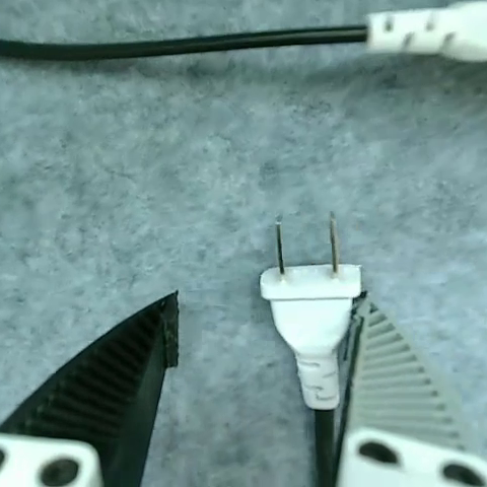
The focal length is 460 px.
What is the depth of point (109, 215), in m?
0.127
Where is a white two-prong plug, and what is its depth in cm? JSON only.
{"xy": [308, 296], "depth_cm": 11.9}
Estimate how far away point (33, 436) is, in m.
0.078
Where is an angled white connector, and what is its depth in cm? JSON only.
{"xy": [467, 30], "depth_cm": 9.4}
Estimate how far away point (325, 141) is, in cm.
11.6
